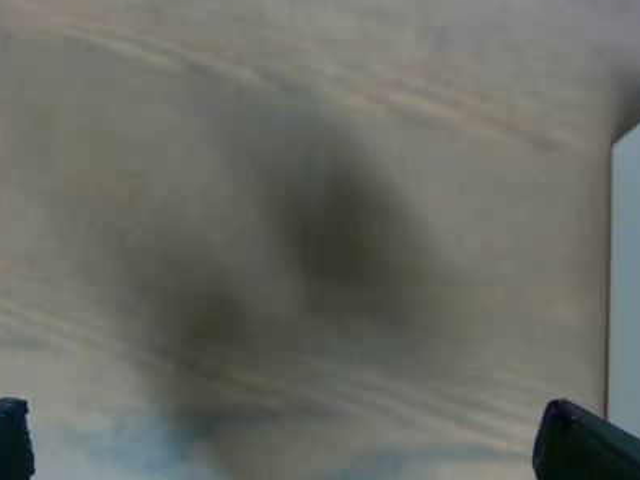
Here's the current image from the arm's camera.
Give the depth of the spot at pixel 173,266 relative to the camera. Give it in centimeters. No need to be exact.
About 27 centimeters from the camera.
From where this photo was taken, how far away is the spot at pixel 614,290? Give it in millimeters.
About 304 millimeters.
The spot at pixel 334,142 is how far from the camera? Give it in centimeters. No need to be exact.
It's about 32 centimeters away.
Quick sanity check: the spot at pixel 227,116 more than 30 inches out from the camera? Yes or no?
no
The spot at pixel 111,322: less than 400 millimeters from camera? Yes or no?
yes
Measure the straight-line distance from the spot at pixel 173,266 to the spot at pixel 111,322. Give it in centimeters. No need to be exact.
~4 centimeters
